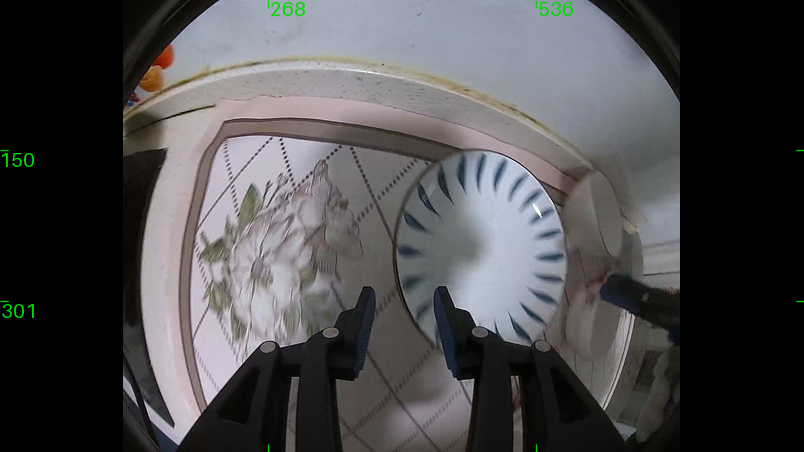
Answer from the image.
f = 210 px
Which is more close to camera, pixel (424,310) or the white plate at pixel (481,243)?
pixel (424,310)

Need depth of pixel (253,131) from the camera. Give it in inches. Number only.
6.5

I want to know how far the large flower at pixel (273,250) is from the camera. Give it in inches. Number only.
6.3

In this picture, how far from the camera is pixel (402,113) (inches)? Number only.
7.8

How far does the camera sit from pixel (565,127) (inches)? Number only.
7.2

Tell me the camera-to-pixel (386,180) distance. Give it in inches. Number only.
7.4

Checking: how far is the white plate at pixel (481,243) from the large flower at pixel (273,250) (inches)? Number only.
7.4

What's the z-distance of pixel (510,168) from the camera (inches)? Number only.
7.4

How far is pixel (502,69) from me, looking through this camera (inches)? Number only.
5.4

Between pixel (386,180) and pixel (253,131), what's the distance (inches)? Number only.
6.2

